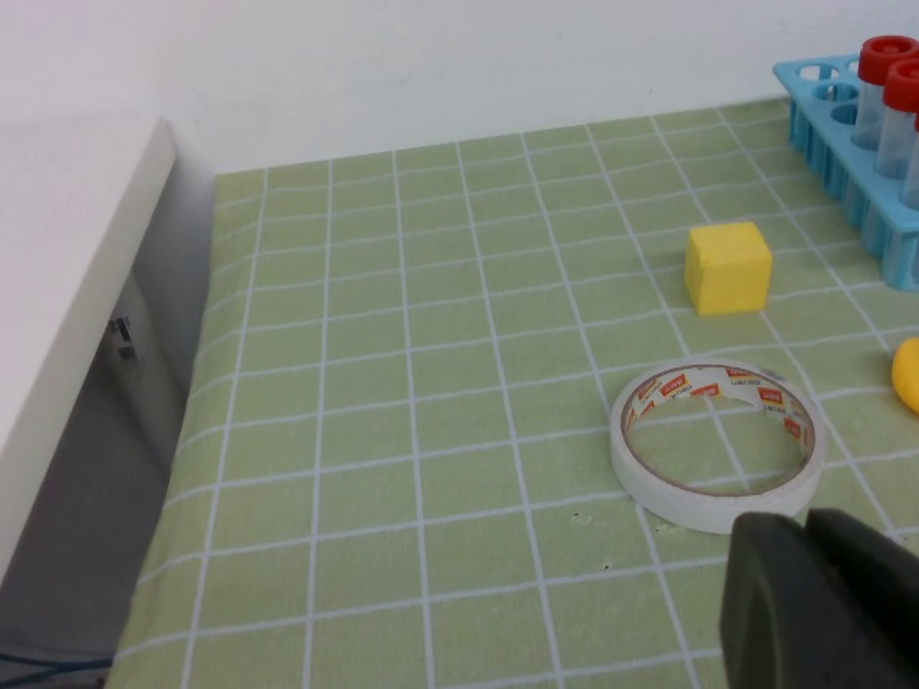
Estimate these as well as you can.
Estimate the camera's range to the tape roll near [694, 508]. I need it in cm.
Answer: 39.9 centimetres.
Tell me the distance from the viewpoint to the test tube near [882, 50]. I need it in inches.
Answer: 20.8 inches.
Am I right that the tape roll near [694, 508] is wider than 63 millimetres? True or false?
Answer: True.
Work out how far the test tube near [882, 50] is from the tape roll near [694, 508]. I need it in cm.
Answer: 31.9 centimetres.
